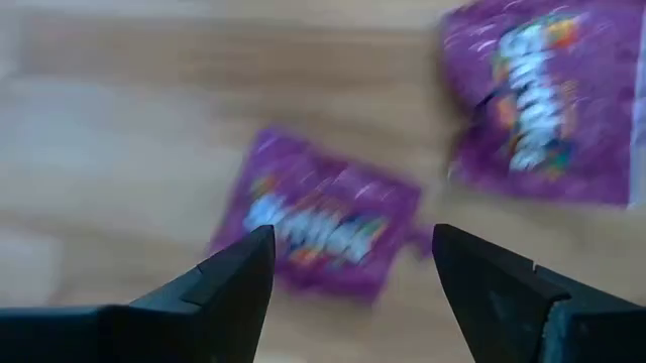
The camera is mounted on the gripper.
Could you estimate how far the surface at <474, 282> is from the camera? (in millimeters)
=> Roughly 82 millimeters from the viewpoint.
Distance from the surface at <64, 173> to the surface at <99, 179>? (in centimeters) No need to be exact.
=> About 2 centimeters, straight-line.
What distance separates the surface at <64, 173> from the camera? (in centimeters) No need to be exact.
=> The camera is 18 centimeters from the surface at <64, 173>.
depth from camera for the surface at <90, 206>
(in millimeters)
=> Approximately 177 millimeters.
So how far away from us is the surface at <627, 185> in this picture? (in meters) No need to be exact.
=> The surface at <627, 185> sits about 0.13 meters away.
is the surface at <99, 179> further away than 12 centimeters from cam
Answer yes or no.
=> yes
